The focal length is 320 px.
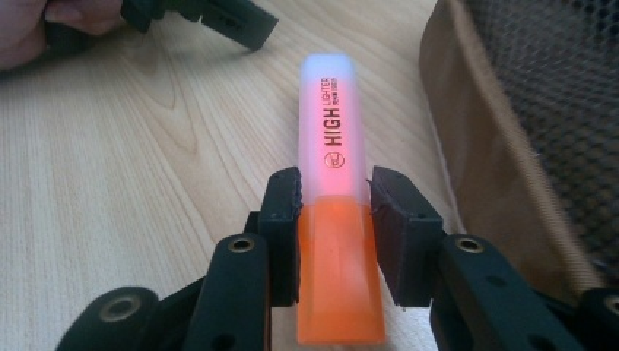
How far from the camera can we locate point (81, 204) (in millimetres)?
147

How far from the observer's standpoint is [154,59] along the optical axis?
0.210 meters

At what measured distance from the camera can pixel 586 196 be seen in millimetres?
82

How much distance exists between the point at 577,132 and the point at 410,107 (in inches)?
3.16

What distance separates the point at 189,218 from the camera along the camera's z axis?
137 millimetres

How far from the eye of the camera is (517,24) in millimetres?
120

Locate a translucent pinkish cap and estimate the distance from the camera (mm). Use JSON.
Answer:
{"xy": [332, 130], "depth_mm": 118}

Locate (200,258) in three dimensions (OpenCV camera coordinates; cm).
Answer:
(-4.3, 3.3, 12.6)

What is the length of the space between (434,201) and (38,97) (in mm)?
239

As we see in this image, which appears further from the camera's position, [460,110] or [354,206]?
[460,110]

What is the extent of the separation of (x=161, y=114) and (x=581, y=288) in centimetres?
18.8

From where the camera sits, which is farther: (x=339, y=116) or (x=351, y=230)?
(x=339, y=116)

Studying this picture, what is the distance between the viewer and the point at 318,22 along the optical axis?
0.711 feet

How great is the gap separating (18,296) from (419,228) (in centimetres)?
15.3

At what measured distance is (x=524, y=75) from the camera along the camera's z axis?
0.357 ft

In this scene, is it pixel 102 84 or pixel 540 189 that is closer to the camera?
pixel 540 189

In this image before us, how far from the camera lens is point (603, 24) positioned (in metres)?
0.103

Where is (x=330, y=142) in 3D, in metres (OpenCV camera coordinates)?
(0.008, -0.012, 0.113)
